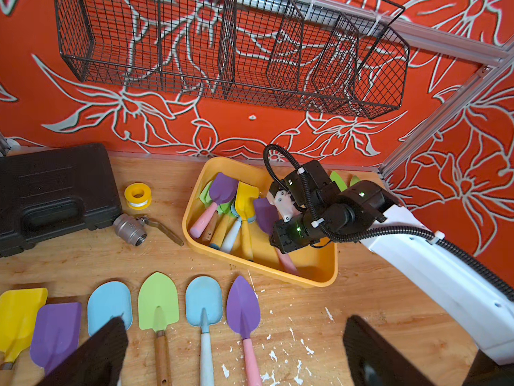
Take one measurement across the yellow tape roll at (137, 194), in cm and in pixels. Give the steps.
True size ≈ 6.3 cm
Edges: (134, 183), (142, 209)
Apparent size = √((142 - 134)² + (209 - 183)²) = 27 px
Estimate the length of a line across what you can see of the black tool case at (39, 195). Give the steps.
True size ≈ 18.5 cm
Edges: (31, 153), (48, 239)
Apparent size = √((48 - 31)² + (239 - 153)²) = 88 px
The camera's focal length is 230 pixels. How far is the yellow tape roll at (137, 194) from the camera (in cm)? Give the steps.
Depth = focal length × true size / apparent size = 230 × 6.3 / 27 = 53.7 cm
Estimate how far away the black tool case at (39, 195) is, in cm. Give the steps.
Depth = focal length × true size / apparent size = 230 × 18.5 / 88 = 48.4 cm
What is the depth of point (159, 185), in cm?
59.7
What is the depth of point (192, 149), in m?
0.680
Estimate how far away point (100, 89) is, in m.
0.504
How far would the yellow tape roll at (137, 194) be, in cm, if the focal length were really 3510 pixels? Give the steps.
Depth = focal length × true size / apparent size = 3510 × 6.3 / 27 = 819.0 cm
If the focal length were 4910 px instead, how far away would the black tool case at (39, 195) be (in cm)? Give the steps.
Depth = focal length × true size / apparent size = 4910 × 18.5 / 88 = 1032.2 cm
